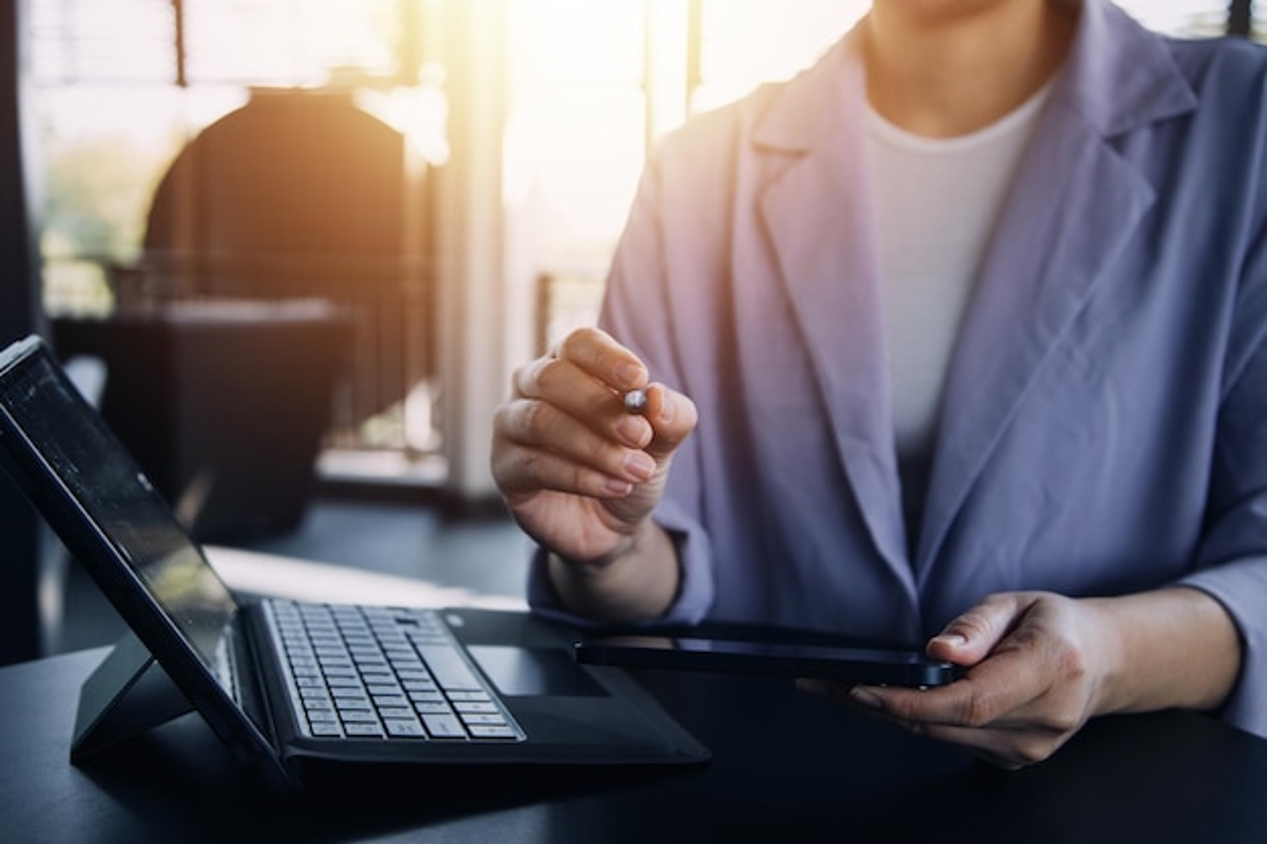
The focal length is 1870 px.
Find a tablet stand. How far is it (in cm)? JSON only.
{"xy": [124, 699], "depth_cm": 91.0}
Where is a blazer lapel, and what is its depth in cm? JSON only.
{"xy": [836, 286], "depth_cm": 129.5}
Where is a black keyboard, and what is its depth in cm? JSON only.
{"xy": [383, 674], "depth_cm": 97.7}
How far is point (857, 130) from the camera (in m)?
1.318
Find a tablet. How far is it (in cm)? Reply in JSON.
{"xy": [770, 660], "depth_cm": 86.4}
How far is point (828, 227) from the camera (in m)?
1.311
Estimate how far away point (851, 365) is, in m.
1.266
